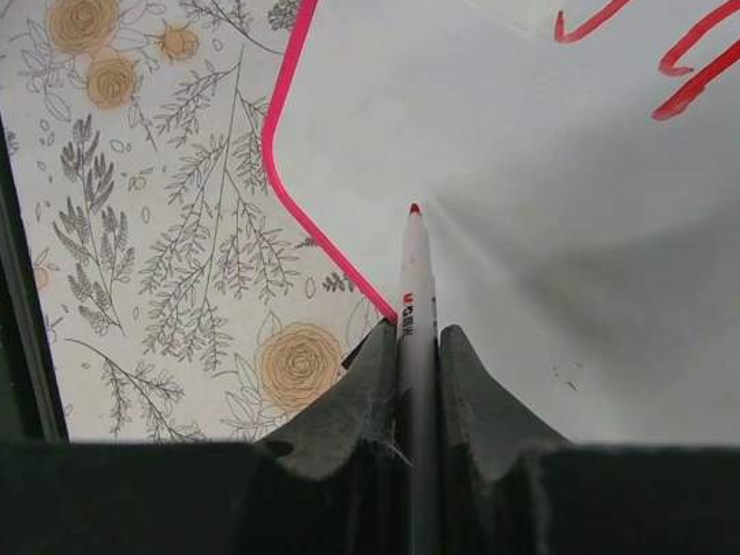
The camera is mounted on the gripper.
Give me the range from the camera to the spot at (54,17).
31.9 cm

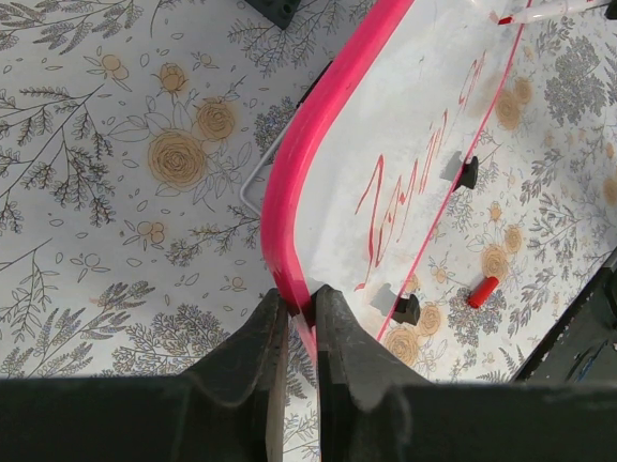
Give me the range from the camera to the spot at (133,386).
3.3 cm

